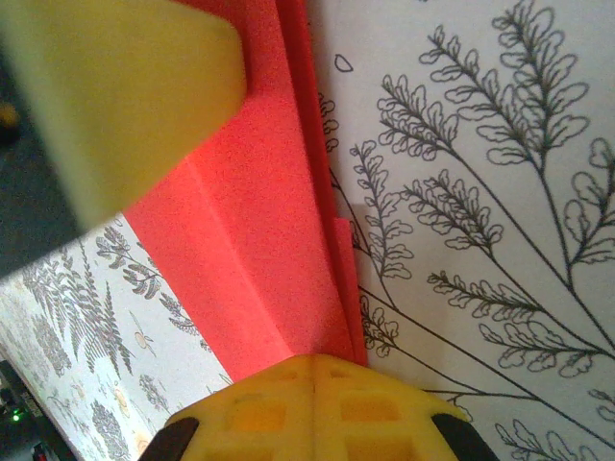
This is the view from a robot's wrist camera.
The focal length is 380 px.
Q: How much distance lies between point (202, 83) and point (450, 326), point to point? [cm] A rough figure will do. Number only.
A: 6
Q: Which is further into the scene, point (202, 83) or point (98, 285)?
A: point (98, 285)
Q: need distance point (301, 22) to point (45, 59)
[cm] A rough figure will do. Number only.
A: 4
